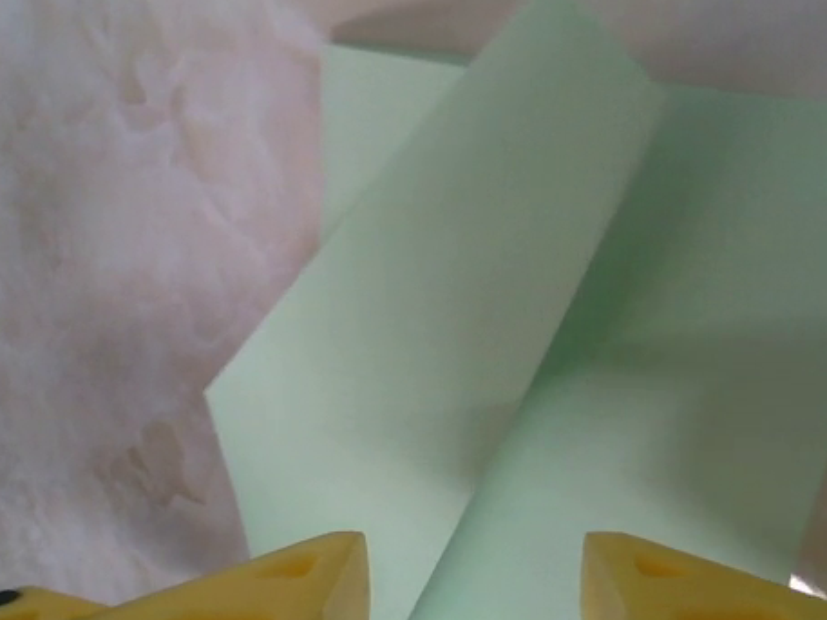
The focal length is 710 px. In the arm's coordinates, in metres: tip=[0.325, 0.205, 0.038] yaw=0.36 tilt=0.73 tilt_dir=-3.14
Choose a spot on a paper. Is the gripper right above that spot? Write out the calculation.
Paper: at (616, 328)
Spot straight below the gripper: (581, 492)
Offset right in the image ≈ 0.005 m
Offset up in the image ≈ 0.028 m
Image right, in the arm's axes = (cos(yaw), sin(yaw)) = (cos(0.36), sin(0.36)) = (0.936, 0.352)
Image up, in the arm's axes = (-sin(yaw), cos(yaw)) = (-0.352, 0.936)
Move = offset right · image right + offset up · image up = 0.005 · (0.936, 0.352) + 0.028 · (-0.352, 0.936) = (-0.005, 0.028) m
New position = tip + move = (0.325, 0.205) + (-0.005, 0.028) = (0.320, 0.233) m
Length of the move = √((-0.005)² + 0.028²) = 0.028 m
Lined up (within 0.02 m)? 0.028 ≥ 0.02, so no
